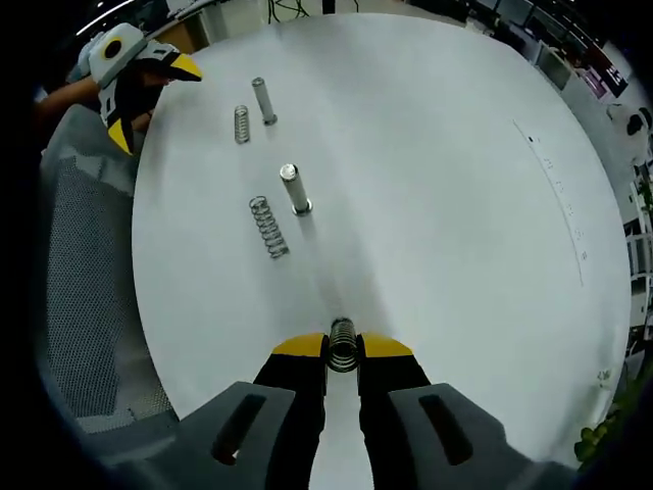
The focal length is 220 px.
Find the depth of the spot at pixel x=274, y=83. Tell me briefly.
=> 222mm or so.
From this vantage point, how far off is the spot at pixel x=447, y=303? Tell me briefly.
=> About 156mm.
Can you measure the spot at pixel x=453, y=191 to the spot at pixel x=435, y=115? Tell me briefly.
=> Estimated: 106mm.
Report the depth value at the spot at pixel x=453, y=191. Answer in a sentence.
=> The camera is 182mm from the spot at pixel x=453, y=191.
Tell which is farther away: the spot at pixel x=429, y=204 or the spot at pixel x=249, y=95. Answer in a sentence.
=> The spot at pixel x=249, y=95 is further.
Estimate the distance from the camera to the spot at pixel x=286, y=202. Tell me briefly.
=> About 178mm from the camera.
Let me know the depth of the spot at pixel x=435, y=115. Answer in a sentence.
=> The depth is 208mm.
